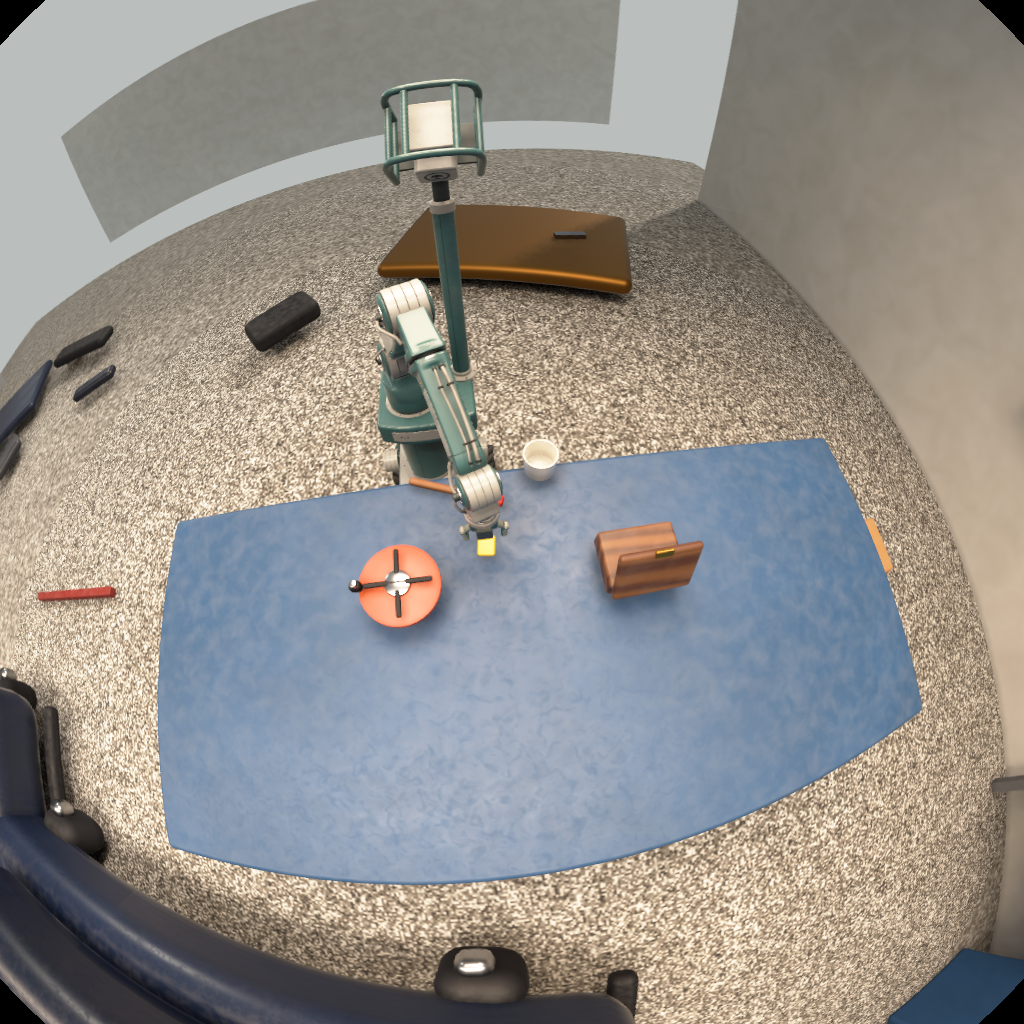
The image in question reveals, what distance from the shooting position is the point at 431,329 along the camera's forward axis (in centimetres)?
64.9

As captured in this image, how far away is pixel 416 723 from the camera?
2.511 ft

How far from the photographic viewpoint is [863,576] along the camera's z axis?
2.917ft

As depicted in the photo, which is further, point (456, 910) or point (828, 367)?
point (828, 367)

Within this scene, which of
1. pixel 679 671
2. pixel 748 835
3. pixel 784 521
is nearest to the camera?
pixel 679 671

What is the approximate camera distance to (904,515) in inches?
75.77

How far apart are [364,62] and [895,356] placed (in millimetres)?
10873

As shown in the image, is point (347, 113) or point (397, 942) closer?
point (397, 942)

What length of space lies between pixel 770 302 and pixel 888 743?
11.537ft

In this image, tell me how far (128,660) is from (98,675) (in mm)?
337

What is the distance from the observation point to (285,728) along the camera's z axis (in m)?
0.74

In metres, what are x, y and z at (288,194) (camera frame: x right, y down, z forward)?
(-3.577, -5.082, 4.639)

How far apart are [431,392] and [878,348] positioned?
3.72 meters

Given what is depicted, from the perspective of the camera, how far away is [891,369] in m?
2.22

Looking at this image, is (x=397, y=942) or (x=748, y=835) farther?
(x=748, y=835)

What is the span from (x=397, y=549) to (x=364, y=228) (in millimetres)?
4314

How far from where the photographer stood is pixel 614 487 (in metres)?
1.02

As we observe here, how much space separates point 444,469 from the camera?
4.802 feet

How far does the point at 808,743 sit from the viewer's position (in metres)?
0.70

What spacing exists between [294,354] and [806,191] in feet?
15.48

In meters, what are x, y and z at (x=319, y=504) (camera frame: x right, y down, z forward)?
(-0.499, -0.019, 1.005)

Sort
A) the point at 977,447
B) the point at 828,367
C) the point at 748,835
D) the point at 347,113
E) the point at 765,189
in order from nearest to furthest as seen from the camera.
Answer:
the point at 748,835 < the point at 977,447 < the point at 828,367 < the point at 765,189 < the point at 347,113

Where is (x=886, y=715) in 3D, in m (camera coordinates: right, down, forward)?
(1.002, 0.545, 0.700)
